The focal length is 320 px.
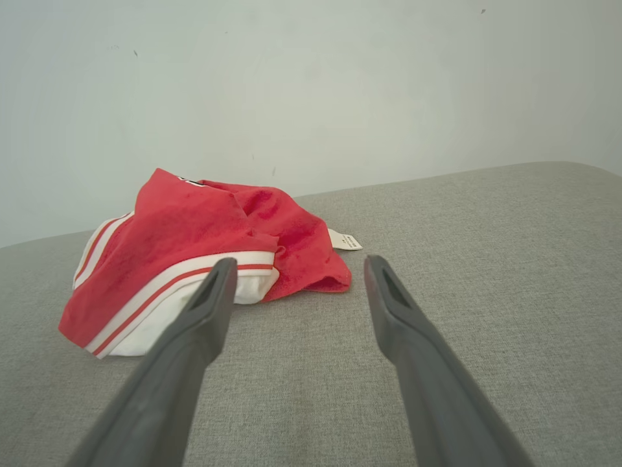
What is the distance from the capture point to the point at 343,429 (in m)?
0.167

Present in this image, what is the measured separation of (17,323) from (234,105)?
463 millimetres

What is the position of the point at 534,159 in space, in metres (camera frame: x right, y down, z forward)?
(0.425, -0.140, 0.601)

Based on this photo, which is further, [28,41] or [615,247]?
[28,41]

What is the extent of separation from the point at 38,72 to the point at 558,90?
932mm

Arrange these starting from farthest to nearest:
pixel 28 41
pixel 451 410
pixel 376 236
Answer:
pixel 28 41 → pixel 376 236 → pixel 451 410

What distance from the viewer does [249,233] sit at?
23.9cm

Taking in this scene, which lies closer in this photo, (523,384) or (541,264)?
(523,384)

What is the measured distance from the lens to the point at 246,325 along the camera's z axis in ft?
0.791

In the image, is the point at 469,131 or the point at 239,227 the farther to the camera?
the point at 469,131

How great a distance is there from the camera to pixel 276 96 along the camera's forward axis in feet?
1.923

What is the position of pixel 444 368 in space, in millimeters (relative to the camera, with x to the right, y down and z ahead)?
(29, 29, 65)

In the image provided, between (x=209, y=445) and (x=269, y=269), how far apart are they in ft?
0.386

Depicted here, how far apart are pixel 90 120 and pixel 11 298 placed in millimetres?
411

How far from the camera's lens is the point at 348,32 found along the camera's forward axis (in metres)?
0.536

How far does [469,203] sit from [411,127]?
28.5 centimetres

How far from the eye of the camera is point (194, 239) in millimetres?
232

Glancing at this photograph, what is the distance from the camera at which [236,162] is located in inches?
25.32

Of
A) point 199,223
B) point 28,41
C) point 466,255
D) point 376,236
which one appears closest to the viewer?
point 199,223

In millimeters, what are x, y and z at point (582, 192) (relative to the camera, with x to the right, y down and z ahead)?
(304, -47, 347)

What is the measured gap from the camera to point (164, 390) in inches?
2.43

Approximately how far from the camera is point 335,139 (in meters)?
0.613

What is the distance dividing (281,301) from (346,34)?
1.574 ft
